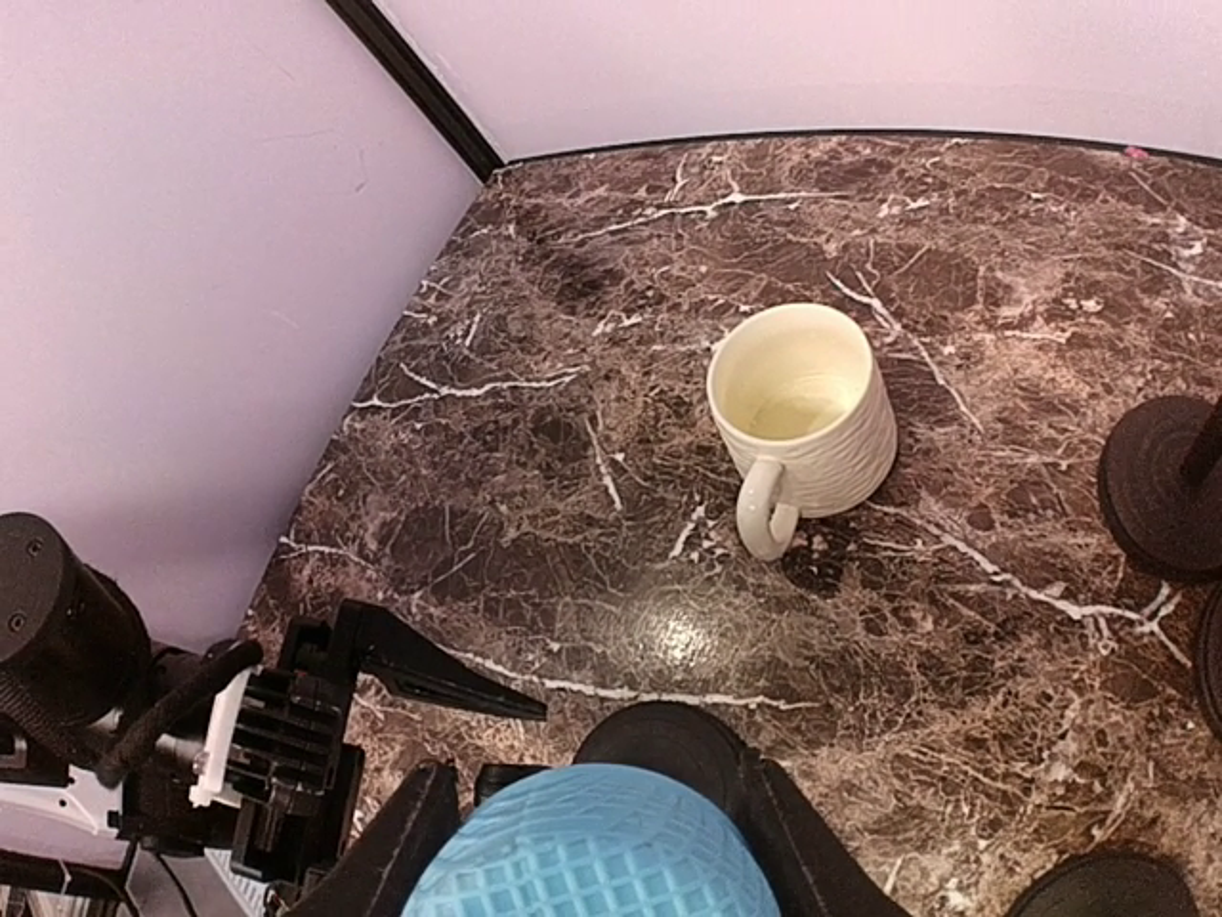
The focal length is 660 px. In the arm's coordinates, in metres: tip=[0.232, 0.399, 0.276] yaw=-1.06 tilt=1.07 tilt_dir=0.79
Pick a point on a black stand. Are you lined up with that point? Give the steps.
Black stand: at (1159, 478)
Spot straight below the gripper: (595, 793)
Offset right in the image ≈ 0.213 m
Offset up in the image ≈ 0.122 m
Image right, in the arm's axes = (cos(yaw), sin(yaw)) = (cos(-1.06), sin(-1.06)) = (0.489, -0.872)
Image up, in the arm's axes = (-sin(yaw), cos(yaw)) = (0.872, 0.489)
Move = offset right × image right + offset up × image up = 0.213 × (0.489, -0.872) + 0.122 × (0.872, 0.489) = (0.211, -0.126) m
Target = tip + move = (0.232, 0.399) + (0.211, -0.126) = (0.443, 0.273) m
Distance to move = √(0.211² + (-0.126)²) = 0.246 m
Lined up (within 0.02 m)? 0.246 ≥ 0.02, so no
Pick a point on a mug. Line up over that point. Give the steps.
Mug: at (812, 449)
Spot straight below the gripper: (595, 793)
Offset right in the image ≈ 0.024 m
Offset up in the image ≈ 0.163 m
Image right, in the arm's axes = (cos(yaw), sin(yaw)) = (cos(-1.06), sin(-1.06)) = (0.489, -0.872)
Image up, in the arm's axes = (-sin(yaw), cos(yaw)) = (0.872, 0.489)
Move = offset right × image right + offset up × image up = 0.024 × (0.489, -0.872) + 0.163 × (0.872, 0.489) = (0.154, 0.059) m
Target = tip + move = (0.232, 0.399) + (0.154, 0.059) = (0.386, 0.458) m
Distance to move = √(0.154² + 0.059²) = 0.165 m
Lined up before moving (within 0.02 m)? 0.165 ≥ 0.02, so no
